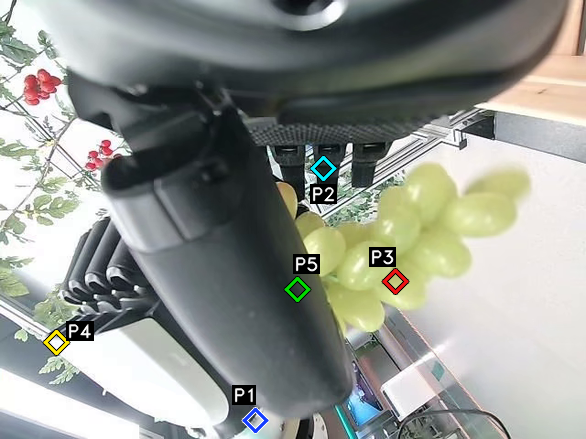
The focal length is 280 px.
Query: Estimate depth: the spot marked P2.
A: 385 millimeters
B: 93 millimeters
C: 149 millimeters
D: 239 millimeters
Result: C: 149 millimeters
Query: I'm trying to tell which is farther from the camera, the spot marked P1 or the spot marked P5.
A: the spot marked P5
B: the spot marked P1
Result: B: the spot marked P1
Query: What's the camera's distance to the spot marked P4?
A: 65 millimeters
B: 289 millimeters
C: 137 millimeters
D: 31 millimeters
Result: C: 137 millimeters
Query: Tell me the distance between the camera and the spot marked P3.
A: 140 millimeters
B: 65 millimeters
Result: A: 140 millimeters
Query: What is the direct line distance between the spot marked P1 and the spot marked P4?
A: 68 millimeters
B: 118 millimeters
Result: B: 118 millimeters
